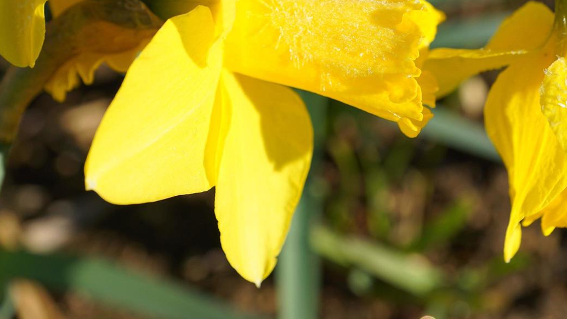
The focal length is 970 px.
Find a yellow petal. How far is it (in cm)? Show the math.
Position in the image: (526, 142)
Edge pixels: (511, 258), (521, 58)
Size in pixels = √((521 − 511)² + (258 − 58)²) = 200 px
Real size ≈ 3.8 cm
Depth = focal length × real size ÷ size in pixels = 970 × 3.8 ÷ 200 = 18.4 cm
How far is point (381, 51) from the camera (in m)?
0.186
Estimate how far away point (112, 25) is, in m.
0.186
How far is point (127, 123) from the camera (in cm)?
16.9
